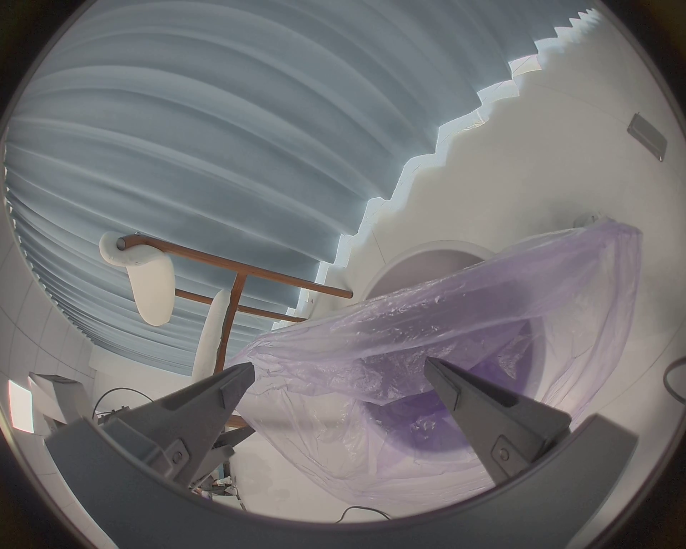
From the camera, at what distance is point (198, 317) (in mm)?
1012

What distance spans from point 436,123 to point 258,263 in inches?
33.74

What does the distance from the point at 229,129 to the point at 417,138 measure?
1.889 feet

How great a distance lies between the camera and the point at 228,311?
0.438 meters

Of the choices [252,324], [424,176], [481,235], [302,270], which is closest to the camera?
[481,235]

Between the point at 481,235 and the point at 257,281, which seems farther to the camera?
the point at 257,281

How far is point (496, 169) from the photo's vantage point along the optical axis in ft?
1.081

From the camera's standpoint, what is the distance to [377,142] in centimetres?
51.2

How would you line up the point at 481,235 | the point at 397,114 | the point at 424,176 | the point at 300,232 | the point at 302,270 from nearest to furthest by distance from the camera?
1. the point at 481,235
2. the point at 397,114
3. the point at 424,176
4. the point at 300,232
5. the point at 302,270

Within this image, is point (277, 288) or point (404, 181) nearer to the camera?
point (404, 181)

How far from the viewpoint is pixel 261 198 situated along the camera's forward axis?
0.597 m

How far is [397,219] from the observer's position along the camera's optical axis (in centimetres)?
58.3

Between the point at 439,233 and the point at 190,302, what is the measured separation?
1.260 metres

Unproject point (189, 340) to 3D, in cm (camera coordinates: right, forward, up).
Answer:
(-133.2, 127.3, -56.4)

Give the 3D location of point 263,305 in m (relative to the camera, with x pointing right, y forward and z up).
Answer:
(-0.427, 0.950, -0.159)

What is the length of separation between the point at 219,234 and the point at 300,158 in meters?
0.430

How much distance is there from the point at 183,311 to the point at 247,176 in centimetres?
102.1

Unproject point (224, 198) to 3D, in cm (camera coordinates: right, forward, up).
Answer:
(-40.1, 53.8, 26.3)

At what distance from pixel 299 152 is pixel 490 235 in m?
0.578

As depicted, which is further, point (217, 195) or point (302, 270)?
point (302, 270)

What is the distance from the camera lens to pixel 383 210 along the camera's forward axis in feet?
2.142

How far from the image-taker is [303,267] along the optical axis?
858 mm

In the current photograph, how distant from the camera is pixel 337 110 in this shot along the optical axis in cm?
42.0
